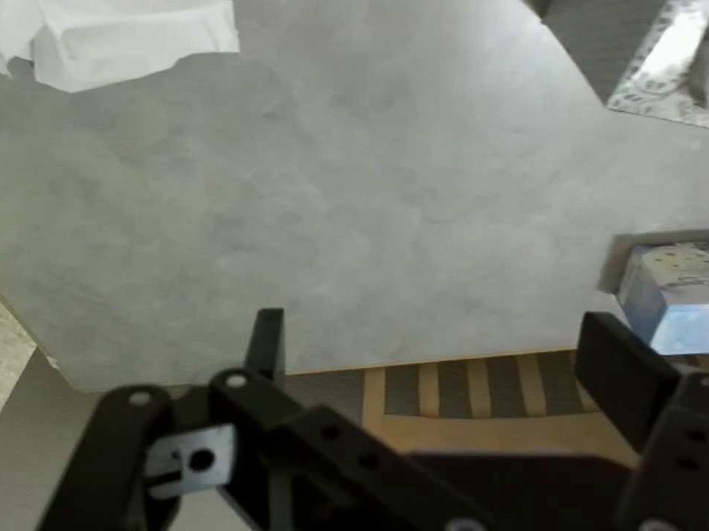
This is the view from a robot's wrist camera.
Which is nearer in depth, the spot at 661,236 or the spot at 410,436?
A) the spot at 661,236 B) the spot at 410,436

A

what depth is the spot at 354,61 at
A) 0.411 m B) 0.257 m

A

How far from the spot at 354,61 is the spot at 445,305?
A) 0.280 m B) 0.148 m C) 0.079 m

A

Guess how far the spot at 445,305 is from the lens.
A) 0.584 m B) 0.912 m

A

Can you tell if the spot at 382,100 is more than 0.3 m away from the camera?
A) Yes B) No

A

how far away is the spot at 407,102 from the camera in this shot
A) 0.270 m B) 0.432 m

B

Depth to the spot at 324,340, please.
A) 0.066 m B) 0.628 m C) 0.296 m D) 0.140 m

B

